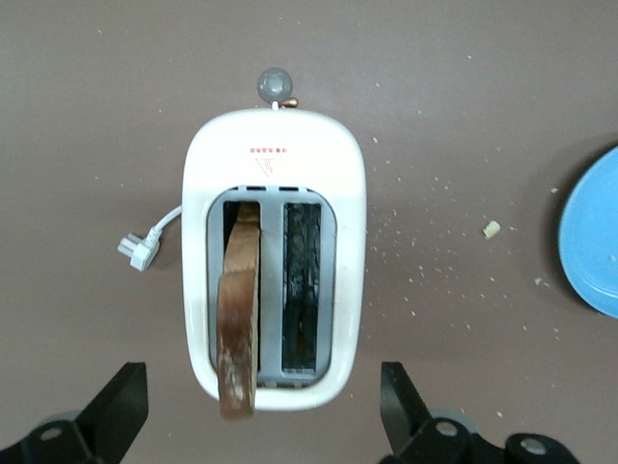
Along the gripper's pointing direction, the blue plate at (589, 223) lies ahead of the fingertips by 0.254 metres.
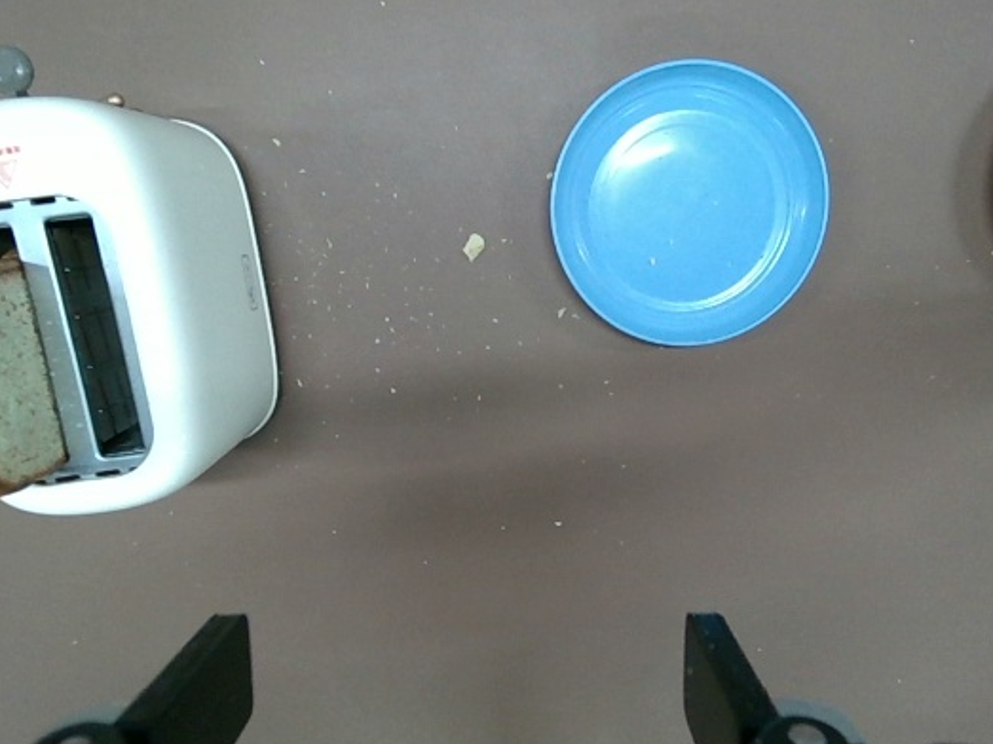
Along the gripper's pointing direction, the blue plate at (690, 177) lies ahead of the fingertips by 0.380 metres.
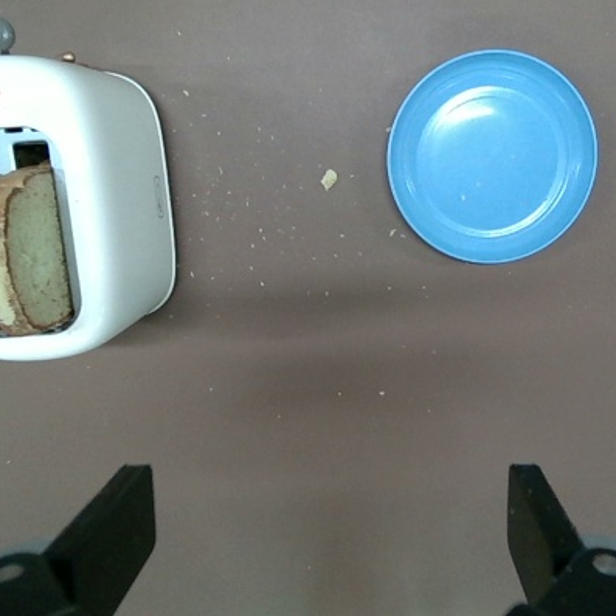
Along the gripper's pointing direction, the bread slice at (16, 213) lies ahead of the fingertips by 0.217 metres.
